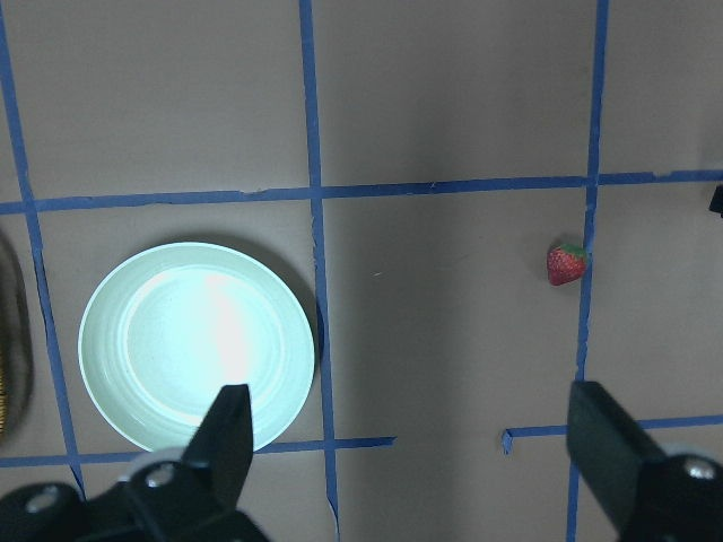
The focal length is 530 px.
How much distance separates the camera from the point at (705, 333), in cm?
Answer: 49.8 cm
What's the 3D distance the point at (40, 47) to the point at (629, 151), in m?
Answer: 0.497 m
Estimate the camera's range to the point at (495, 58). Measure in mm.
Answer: 437 mm
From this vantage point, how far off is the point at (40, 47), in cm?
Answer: 41.9 cm
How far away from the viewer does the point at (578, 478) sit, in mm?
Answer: 523 mm
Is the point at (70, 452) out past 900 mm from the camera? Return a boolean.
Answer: false
